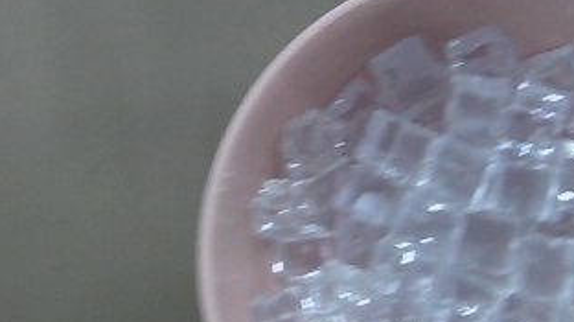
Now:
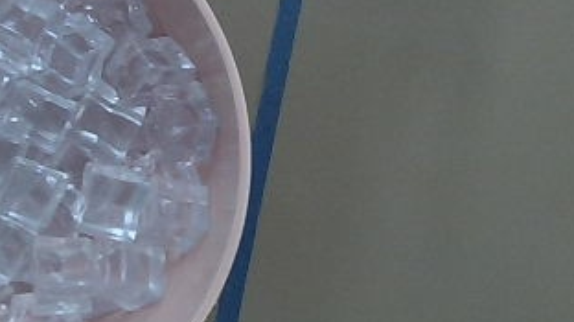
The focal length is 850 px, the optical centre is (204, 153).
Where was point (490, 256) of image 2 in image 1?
out of view
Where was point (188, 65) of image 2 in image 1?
out of view
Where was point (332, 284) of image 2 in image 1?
out of view
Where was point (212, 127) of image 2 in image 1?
out of view
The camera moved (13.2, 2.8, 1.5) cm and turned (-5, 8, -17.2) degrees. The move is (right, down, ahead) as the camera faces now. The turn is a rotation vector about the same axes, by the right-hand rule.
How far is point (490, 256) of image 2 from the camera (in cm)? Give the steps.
Same point in image 1: out of view, so can't triangulate
Depth: about 37.8 cm
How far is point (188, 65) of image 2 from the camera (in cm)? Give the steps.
Same point in image 1: out of view, so can't triangulate
Depth: about 32.2 cm
